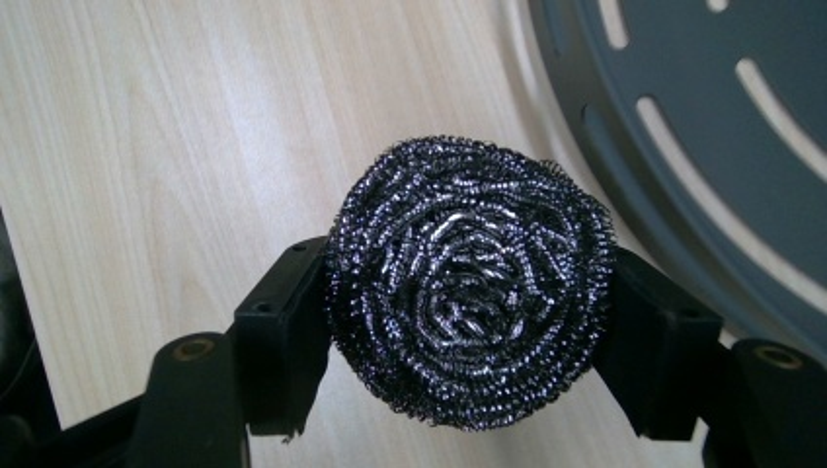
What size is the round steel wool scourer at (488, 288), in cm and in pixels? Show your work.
True span ≈ 4.6 cm
Opposite edges: (326, 259), (604, 309)
Apparent span = √((604 − 326)² + (309 − 259)²) = 282 px
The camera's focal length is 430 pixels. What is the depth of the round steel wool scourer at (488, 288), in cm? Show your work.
Distance from the camera = focal length × true span ÷ apparent span = 430 × 4.6 ÷ 282 = 7.0 cm
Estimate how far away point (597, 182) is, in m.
0.165
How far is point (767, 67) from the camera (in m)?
0.162
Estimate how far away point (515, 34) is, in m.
0.168
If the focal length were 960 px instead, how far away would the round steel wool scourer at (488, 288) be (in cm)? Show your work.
Distance from the camera = focal length × true span ÷ apparent span = 960 × 4.6 ÷ 282 = 15.7 cm
